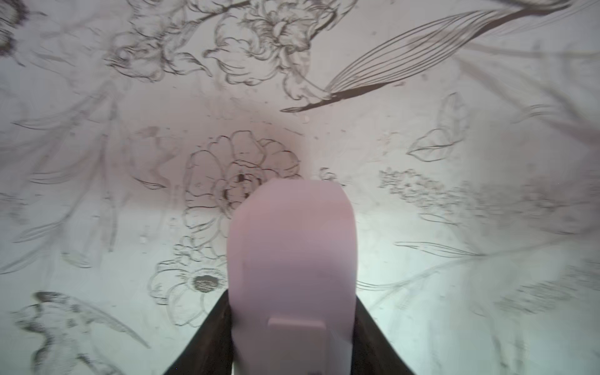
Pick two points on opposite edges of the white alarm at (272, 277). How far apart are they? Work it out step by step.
Physical size ≈ 4.5 cm
Opposite edges: (228, 277), (356, 277)
Apparent size = 356 − 228 = 128 px
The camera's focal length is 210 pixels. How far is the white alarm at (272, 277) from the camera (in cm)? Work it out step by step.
Distance from the camera = focal length × physical size ÷ apparent size = 210 × 4.5 ÷ 128 = 7.4 cm
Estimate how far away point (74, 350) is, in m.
0.19
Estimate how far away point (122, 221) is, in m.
0.18
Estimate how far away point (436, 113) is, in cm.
18.8
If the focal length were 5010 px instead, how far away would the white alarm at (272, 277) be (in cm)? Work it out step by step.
Distance from the camera = focal length × physical size ÷ apparent size = 5010 × 4.5 ÷ 128 = 176.1 cm
